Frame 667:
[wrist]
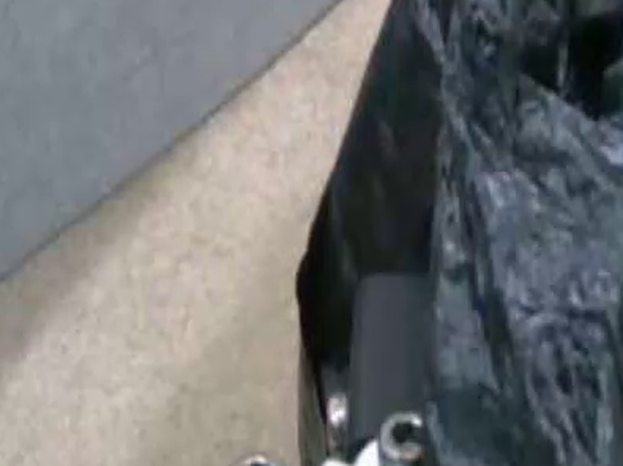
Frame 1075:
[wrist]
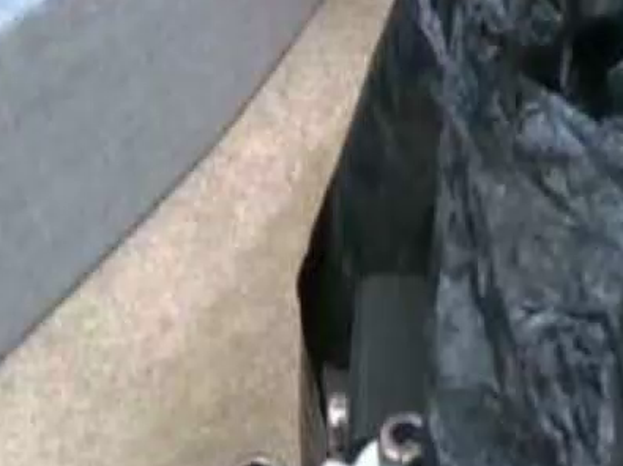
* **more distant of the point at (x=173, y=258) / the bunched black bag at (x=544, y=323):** the point at (x=173, y=258)
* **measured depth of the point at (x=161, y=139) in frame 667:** 65.0 centimetres
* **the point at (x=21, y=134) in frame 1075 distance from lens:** 49.9 centimetres
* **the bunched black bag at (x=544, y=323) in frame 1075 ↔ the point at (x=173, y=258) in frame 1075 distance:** 52.3 centimetres
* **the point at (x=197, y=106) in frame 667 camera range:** 66.3 centimetres
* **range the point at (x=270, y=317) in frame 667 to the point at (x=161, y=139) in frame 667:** 15.8 centimetres
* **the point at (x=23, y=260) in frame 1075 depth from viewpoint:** 53.7 centimetres
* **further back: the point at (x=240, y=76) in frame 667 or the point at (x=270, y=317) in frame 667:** the point at (x=240, y=76) in frame 667
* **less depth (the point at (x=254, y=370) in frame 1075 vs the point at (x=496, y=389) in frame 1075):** the point at (x=496, y=389) in frame 1075
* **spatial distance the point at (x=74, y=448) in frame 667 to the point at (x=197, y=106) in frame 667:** 23.7 centimetres
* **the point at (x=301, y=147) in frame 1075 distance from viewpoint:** 65.3 centimetres
